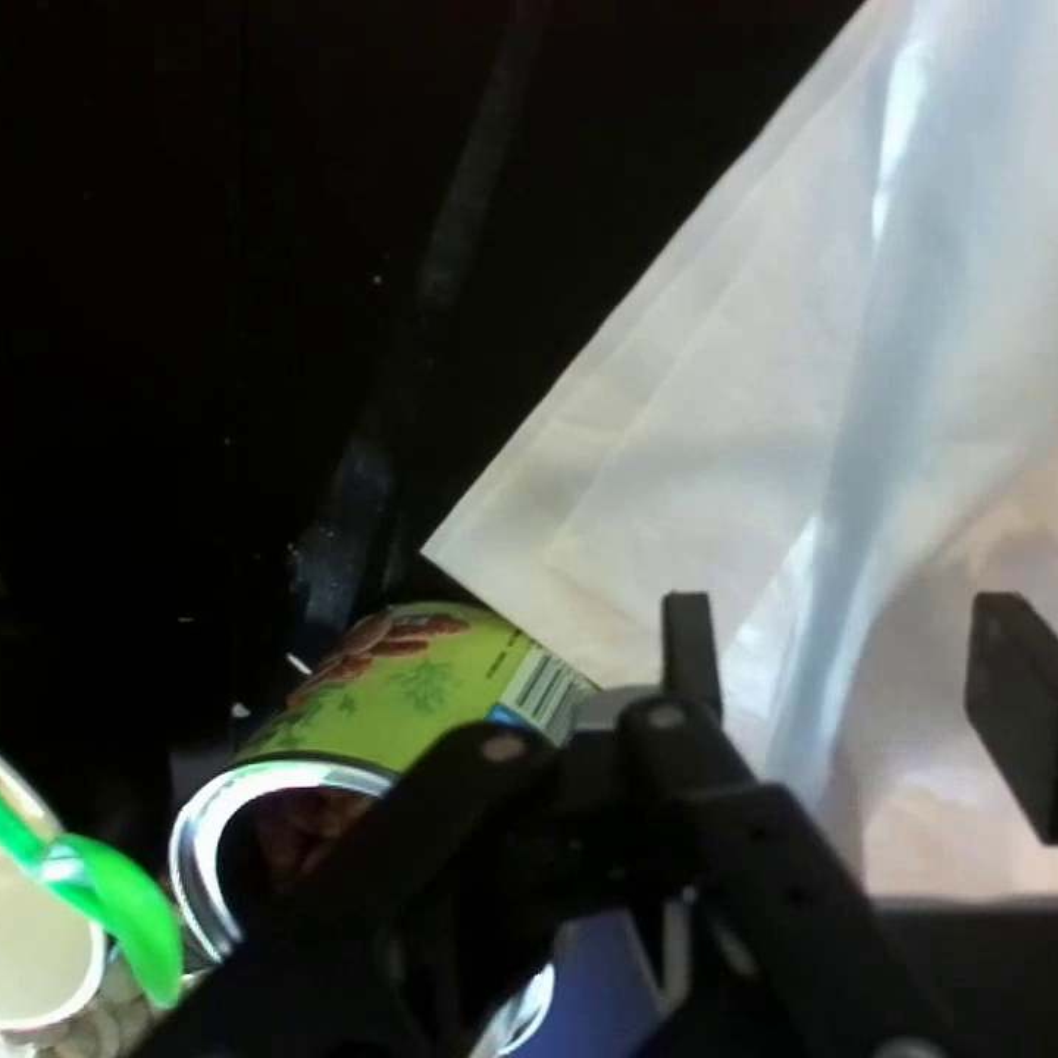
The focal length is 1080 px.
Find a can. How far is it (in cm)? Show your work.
Pixel: (435, 666)
Edges: (169, 868), (529, 638)
Span in the image = √((529 − 169)² + (868 − 638)²) = 427 px
True span ≈ 9.2 cm
Depth = focal length × true span / span in the image = 1080 × 9.2 / 427 = 23.3 cm
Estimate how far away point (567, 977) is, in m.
0.315
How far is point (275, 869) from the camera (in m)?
0.258
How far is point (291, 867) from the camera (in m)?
0.256
